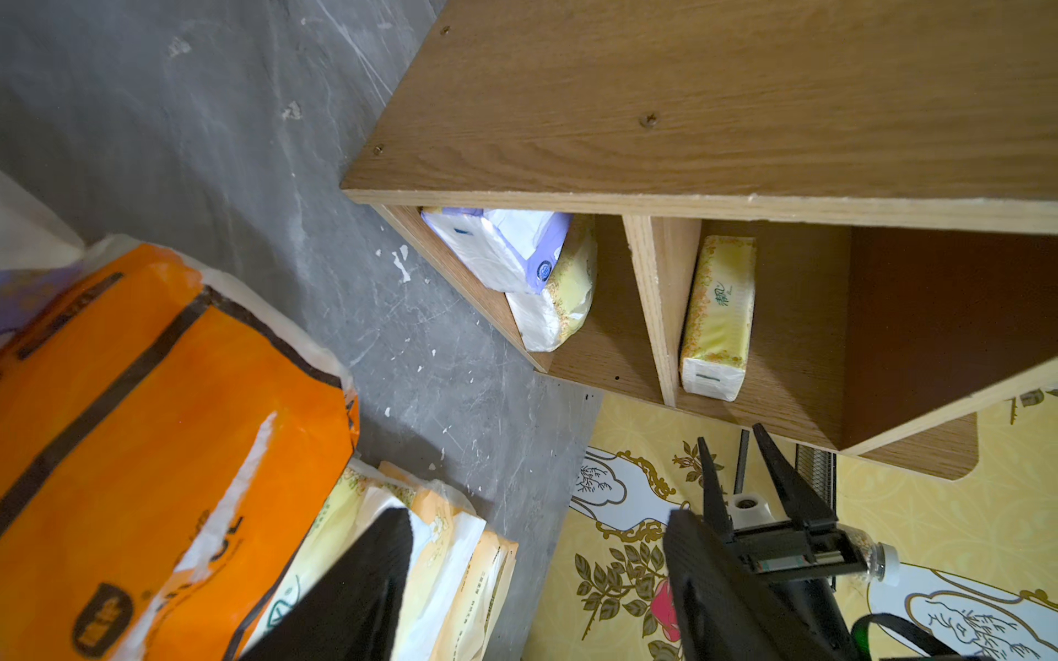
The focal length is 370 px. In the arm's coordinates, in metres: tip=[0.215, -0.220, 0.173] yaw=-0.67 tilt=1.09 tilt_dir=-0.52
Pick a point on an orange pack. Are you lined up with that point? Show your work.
Orange pack: pixel (182, 414)
Where the gripper would land if it went straight down: (309, 427)
Error right in the image ≈ -0.032 m
Error up in the image ≈ 0.024 m
Image right, in the arm's axes = (cos(yaw), sin(yaw)) = (cos(-0.67), sin(-0.67)) = (0.784, -0.621)
Image up, in the arm's axes = (-sin(yaw), cos(yaw)) = (0.621, 0.784)
Move = error right × image right + error up × image up = -0.032 × (0.784, -0.621) + 0.024 × (0.621, 0.784) = (-0.010, 0.039) m
New position = tip + move = (0.215, -0.220) + (-0.010, 0.039) = (0.205, -0.181) m
Length of the move = √((-0.010)² + 0.039²) = 0.040 m
Lined up (within 0.02 m)? 0.040 ≥ 0.02, so no
